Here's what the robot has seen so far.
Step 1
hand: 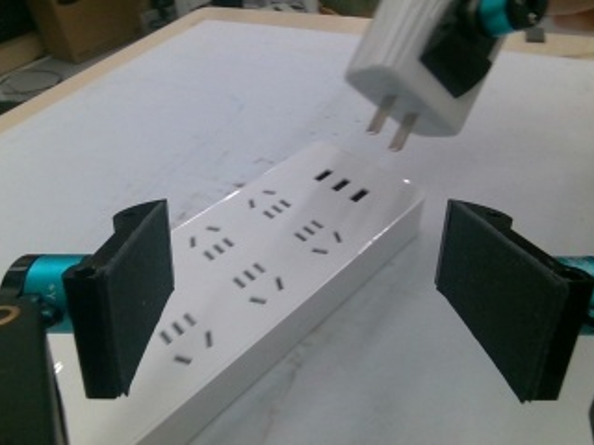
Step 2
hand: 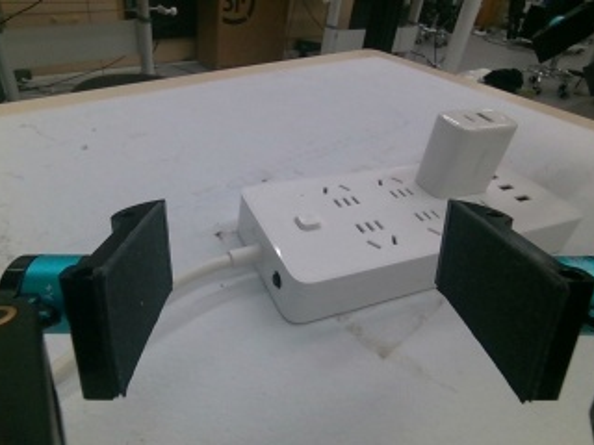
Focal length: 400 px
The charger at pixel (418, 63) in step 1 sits 14.4 centimeters from the camera.
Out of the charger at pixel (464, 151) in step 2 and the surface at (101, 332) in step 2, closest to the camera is the surface at (101, 332) in step 2.
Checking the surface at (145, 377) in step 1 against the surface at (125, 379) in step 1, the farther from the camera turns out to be the surface at (145, 377) in step 1.
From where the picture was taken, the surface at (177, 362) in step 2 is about 17.7 centimeters away.
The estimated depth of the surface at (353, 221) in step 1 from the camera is 22.2 centimeters.
